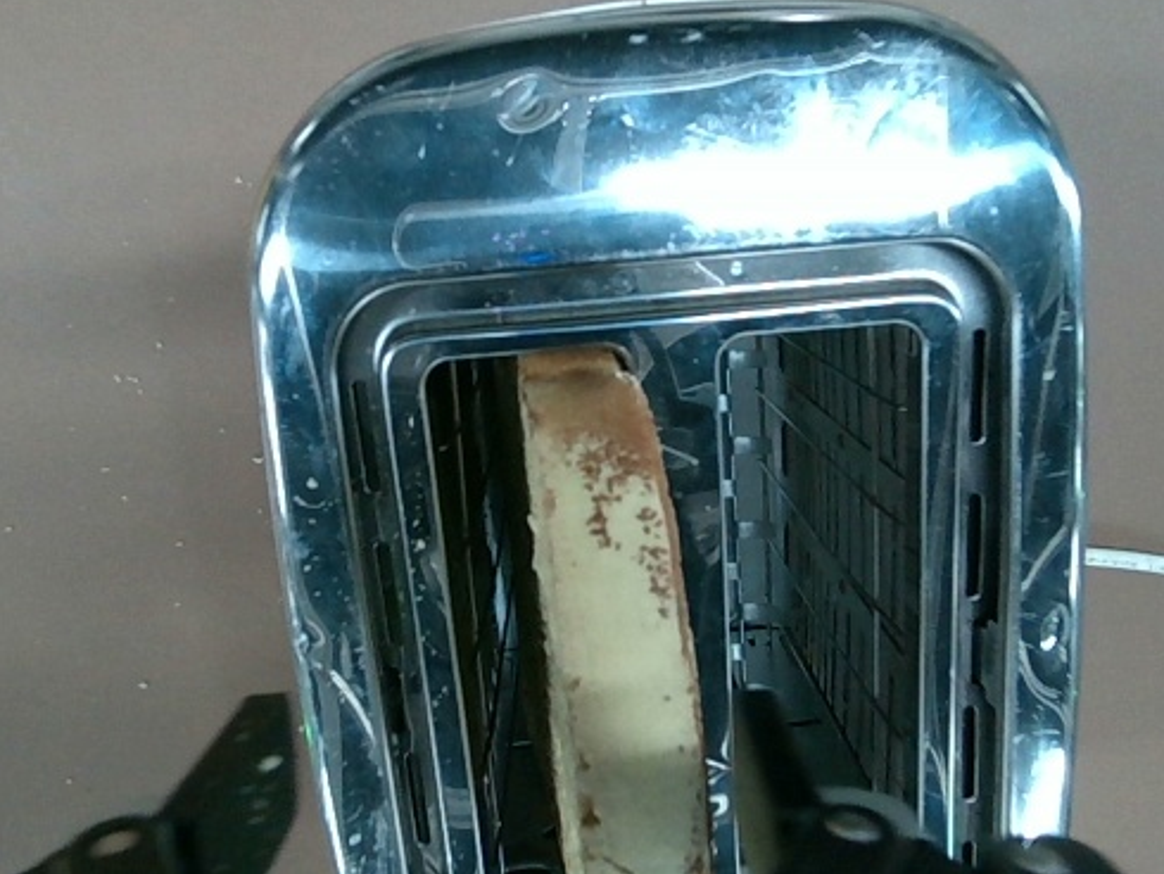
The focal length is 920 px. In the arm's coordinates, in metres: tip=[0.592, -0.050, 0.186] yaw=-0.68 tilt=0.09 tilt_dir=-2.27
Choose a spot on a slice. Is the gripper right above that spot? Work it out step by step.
Slice: at (621, 668)
Where the gripper would land: (518, 639)
Gap right in the picture: about 0.017 m
Gap up in the picture: about 0.029 m (as if seen from straight overhead; perspective puts the point's pixel below the landing spot)
Picture right, in the arm's axes = (cos(yaw), sin(yaw)) = (cos(-0.68), sin(-0.68)) = (0.778, -0.629)
Picture up, in the arm's axes = (-sin(yaw), cos(yaw)) = (0.629, 0.778)
Move = gap right * picture right + gap up * picture up = 0.017 * (0.778, -0.629) + 0.029 * (0.629, 0.778) = (0.031, 0.012) m
Goal = tip + move = (0.592, -0.050) + (0.031, 0.012) = (0.623, -0.038) m
Length of the move = sqrt(0.031^2 + 0.012^2) = 0.033 m
Lined up (within 0.02 m)? 0.033 >= 0.02, so no
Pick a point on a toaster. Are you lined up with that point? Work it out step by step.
Toaster: at (799, 205)
Where the gripper would land: (518, 639)
Gap right in the picture: about 0.049 m
Gap up in the picture: about 0.090 m
Picture right, in the arm's axes = (cos(yaw), sin(yaw)) = (cos(-0.68), sin(-0.68)) = (0.778, -0.629)
Picture up, in the arm's axes = (-sin(yaw), cos(yaw)) = (0.629, 0.778)
Move = gap right * picture right + gap up * picture up = 0.049 * (0.778, -0.629) + 0.090 * (0.629, 0.778) = (0.095, 0.039) m
Goal = tip + move = (0.592, -0.050) + (0.095, 0.039) = (0.687, -0.011) m
Length of the move = sqrt(0.095^2 + 0.039^2) = 0.103 m
Lined up (within 0.02 m)? 0.103 >= 0.02, so no
